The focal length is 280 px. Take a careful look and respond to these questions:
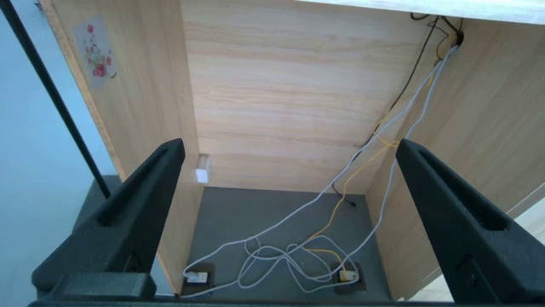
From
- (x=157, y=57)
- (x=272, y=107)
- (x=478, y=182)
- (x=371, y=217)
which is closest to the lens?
(x=157, y=57)

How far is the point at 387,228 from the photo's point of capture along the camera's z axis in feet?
3.71

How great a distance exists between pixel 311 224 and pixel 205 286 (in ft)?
1.55

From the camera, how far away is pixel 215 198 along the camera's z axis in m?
1.25

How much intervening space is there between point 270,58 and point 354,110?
0.34 m

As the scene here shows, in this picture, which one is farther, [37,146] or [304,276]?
[37,146]

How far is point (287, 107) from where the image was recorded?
98.6 centimetres

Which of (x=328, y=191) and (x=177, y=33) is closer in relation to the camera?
(x=177, y=33)

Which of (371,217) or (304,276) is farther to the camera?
(371,217)

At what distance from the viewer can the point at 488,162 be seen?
2.251 ft

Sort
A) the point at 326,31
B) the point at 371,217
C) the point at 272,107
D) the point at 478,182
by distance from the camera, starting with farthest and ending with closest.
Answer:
the point at 371,217 > the point at 272,107 > the point at 326,31 > the point at 478,182

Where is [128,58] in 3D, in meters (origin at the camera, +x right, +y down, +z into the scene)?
(-0.228, -0.176, 0.455)

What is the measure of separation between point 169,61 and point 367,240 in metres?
0.98

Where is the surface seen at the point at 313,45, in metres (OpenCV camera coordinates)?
(0.119, -0.358, 0.832)

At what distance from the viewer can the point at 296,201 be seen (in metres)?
1.28

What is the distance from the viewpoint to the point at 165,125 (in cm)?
69.7

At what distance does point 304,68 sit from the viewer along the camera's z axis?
2.899 feet

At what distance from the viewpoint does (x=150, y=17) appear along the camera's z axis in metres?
0.54

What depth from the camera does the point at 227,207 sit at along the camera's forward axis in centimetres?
123.0

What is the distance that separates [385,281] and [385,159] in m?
0.46

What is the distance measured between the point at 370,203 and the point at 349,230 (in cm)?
16.1

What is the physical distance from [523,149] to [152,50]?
0.78m

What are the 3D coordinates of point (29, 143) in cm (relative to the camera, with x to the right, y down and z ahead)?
(-114.2, -12.9, 137.5)
